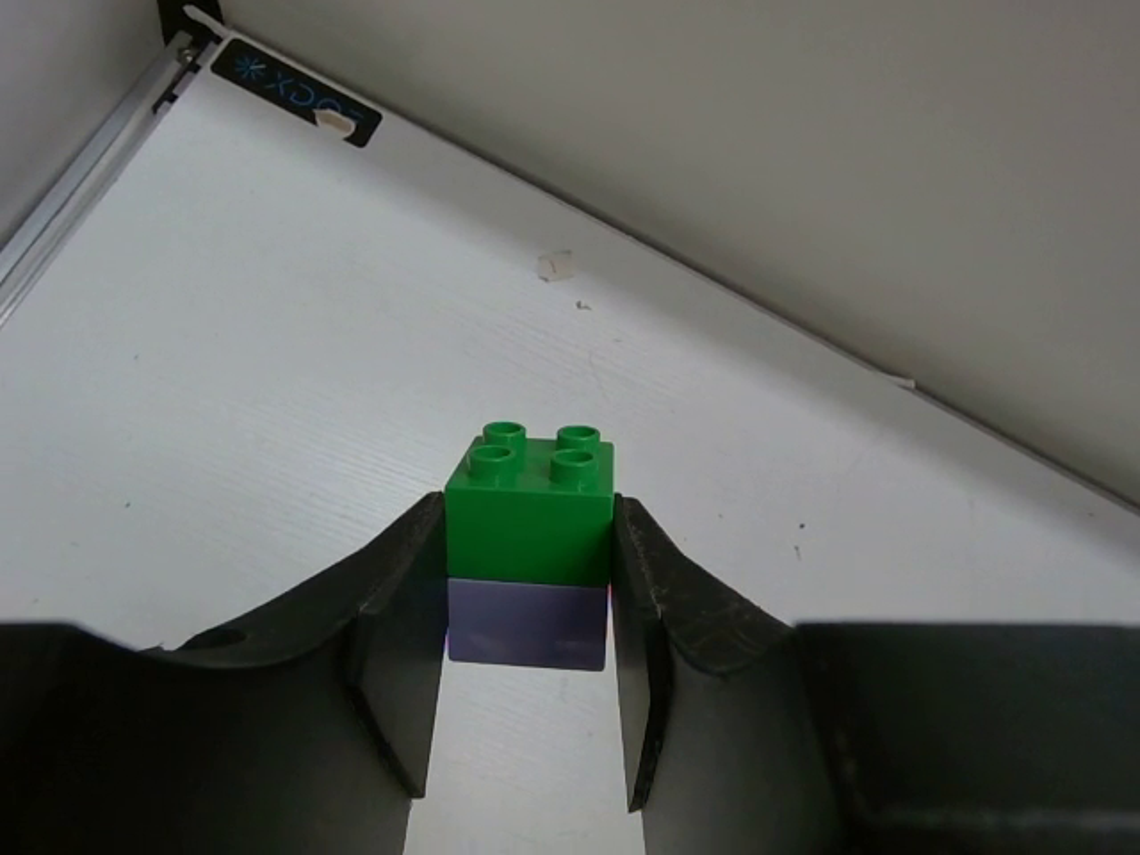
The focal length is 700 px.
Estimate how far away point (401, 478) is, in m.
0.427
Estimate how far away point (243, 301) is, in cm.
42.7
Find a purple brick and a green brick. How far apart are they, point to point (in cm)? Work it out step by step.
Purple brick: pixel (501, 622), depth ≈ 13.7 cm
Green brick: pixel (528, 503), depth ≈ 12.9 cm
Offset in the image plane ≈ 2.5 cm
Depth offset = 13.7 - 12.9 = 0.8 cm
Distance = √(offset in the image plane² + depth offset²) = √(2.5² + 0.8²) = 2.6 cm
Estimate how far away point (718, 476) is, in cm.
49.3
